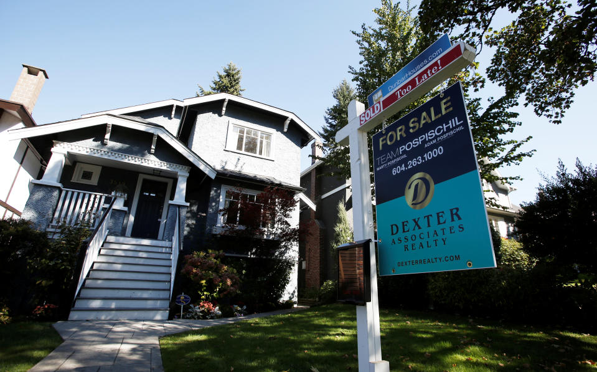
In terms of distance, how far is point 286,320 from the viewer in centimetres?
677

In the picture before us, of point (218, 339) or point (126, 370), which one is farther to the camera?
point (218, 339)

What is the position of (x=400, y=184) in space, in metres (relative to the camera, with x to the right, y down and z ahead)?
(0.91, -0.02, 2.63)

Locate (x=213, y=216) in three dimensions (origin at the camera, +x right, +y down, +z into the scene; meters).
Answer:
(-3.19, 1.14, 11.00)

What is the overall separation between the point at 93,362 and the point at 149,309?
375 cm

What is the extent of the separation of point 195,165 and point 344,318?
6.96 m

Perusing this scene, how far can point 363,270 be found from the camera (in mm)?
2457

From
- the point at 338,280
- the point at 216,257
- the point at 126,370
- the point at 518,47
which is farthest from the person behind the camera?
the point at 216,257

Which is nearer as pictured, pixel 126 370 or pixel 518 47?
pixel 126 370

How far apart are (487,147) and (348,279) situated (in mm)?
8191

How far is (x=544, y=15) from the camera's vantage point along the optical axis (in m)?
6.49

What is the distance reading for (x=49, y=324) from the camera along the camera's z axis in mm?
5742

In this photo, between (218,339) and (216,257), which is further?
(216,257)

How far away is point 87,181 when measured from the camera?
10.6 m

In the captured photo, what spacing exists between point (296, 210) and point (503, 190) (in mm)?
17742

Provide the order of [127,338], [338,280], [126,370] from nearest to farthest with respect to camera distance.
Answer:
[338,280] < [126,370] < [127,338]

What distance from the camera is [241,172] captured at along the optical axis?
1244cm

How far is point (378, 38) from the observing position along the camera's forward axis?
10758 millimetres

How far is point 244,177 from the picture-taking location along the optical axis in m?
11.6

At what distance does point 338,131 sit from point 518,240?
20.7 feet

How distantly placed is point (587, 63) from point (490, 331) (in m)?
5.75

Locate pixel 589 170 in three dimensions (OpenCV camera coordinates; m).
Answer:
(6.21, -0.33, 6.26)

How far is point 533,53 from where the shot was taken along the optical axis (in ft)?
22.5
